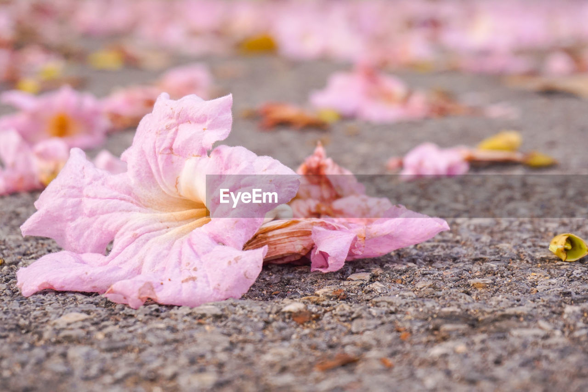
How distant is the pink flower cluster located at (184, 220) from the brown dried leaf located at (289, 117)?
Answer: roughly 20.1 cm
Looking at this photo, is the pink flower cluster located at (184, 220) or the small yellow leaf fragment located at (503, 141) farther from where the picture was taken?
Answer: the small yellow leaf fragment
Find which of the spot at (208, 289) and the brown dried leaf located at (289, 117) lies farther from the camera.
Answer: the brown dried leaf located at (289, 117)
Is the spot at (136, 191) at a shallower depth than the spot at (58, 121)?
Answer: yes
